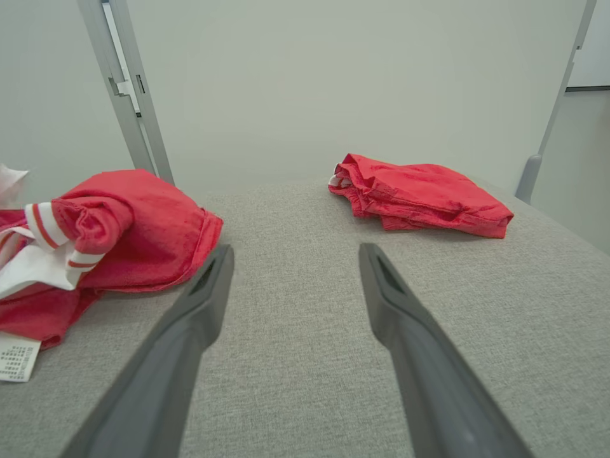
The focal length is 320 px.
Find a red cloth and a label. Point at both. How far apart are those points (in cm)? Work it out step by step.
Red cloth: at (421, 196), depth ≈ 30.9 cm
Label: at (18, 348), depth ≈ 20.7 cm
Offset across the image ≈ 33.5 cm
Depth offset = 30.9 - 20.7 = 10.2 cm
Straight-line distance = √(offset across the image² + depth offset²) = √(33.5² + 10.2²) = 35.0 cm
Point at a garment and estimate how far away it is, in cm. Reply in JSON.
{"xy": [14, 274], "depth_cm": 19.9}
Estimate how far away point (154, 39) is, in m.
0.599
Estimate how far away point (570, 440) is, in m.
0.161
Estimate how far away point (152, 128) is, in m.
0.684
